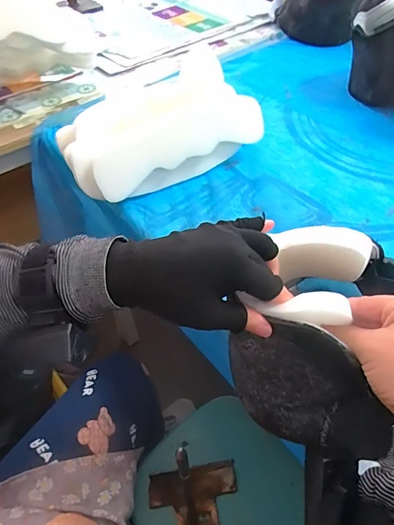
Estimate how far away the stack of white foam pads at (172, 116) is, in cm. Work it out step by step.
Edges: (81, 190), (252, 96)
True size ≈ 29.3 cm
Size in the image = √((252 - 81)² + (190 - 96)²) = 195 px
Focal length ≈ 390 px
Distance = focal length × true size / size in the image = 390 × 29.3 / 195 = 58.6 cm
